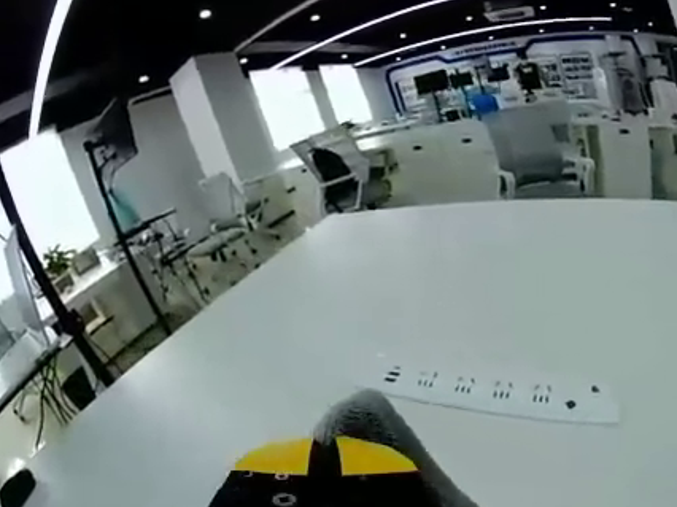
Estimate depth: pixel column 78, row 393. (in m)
It's roughly 1.592m from the lens.

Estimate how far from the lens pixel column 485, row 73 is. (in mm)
Looks like 4749mm.

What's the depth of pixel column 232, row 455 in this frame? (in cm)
Around 30.2cm.

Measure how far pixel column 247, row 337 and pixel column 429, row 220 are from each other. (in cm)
Roughly 49.4cm in a straight line.

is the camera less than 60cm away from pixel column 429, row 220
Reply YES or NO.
NO

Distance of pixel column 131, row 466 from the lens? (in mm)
About 302mm.

